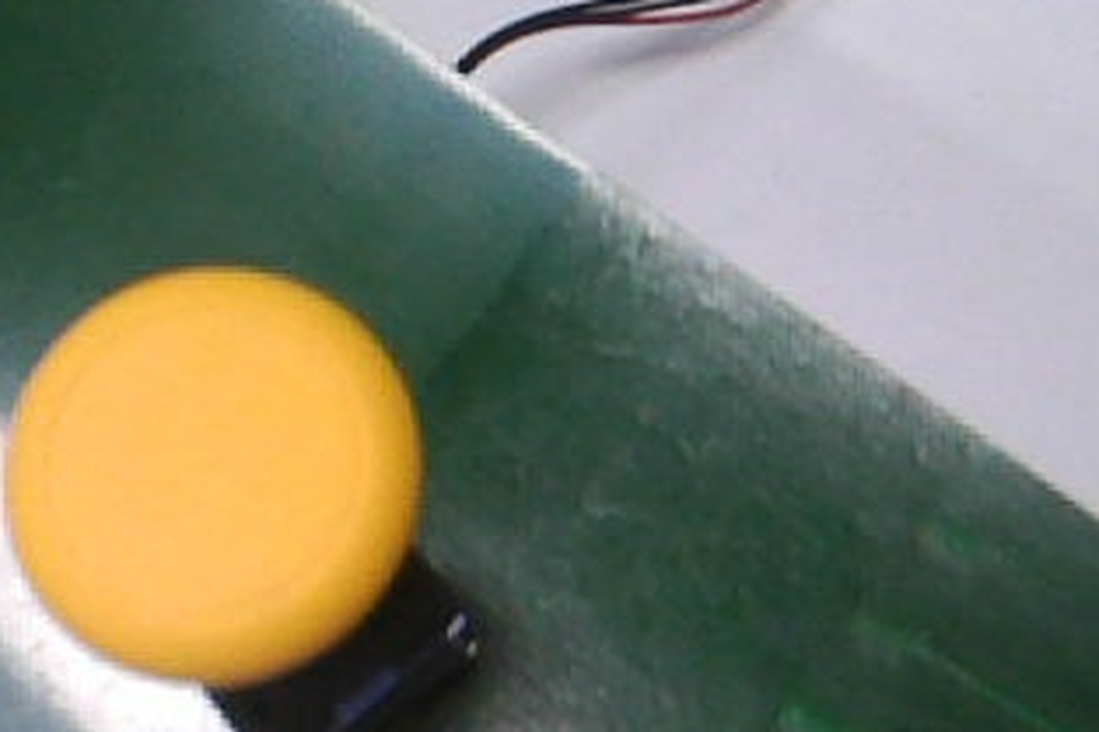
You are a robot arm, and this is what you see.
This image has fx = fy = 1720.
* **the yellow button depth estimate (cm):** 15
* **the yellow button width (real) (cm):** 4
